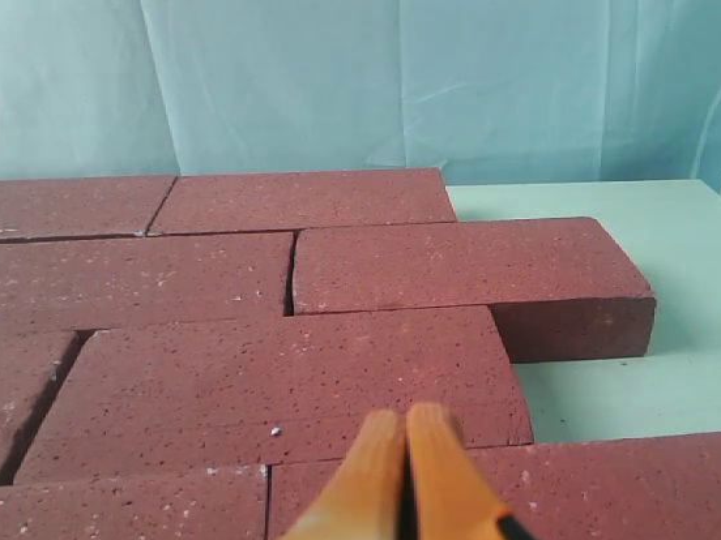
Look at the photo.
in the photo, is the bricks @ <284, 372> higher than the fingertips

yes

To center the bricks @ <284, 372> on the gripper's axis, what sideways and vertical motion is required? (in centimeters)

left: 6.7 centimeters and down: 9.5 centimeters

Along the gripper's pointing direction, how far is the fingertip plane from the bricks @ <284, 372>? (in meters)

0.210 meters

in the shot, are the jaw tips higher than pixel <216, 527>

yes

